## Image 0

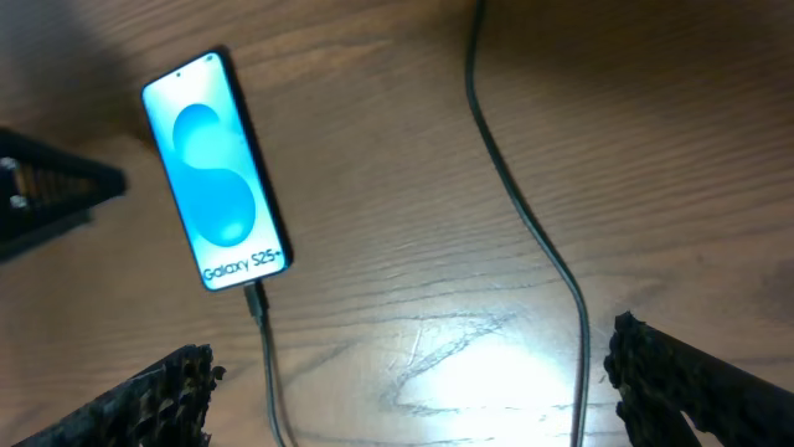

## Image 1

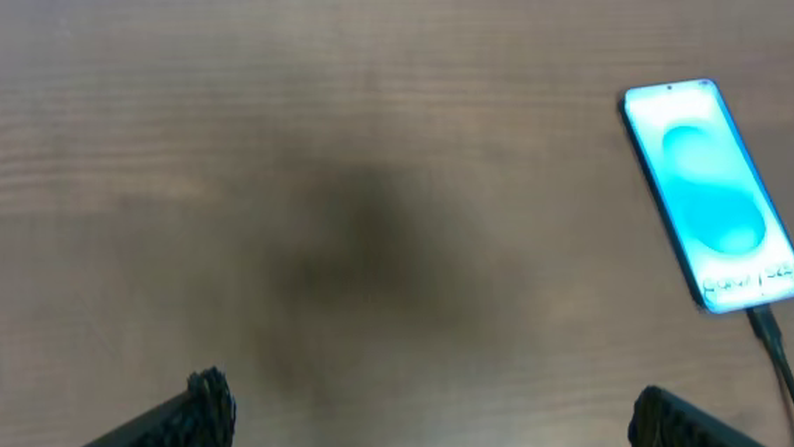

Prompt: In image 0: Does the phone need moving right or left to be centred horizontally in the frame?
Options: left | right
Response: right

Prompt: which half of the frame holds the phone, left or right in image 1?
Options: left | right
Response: right

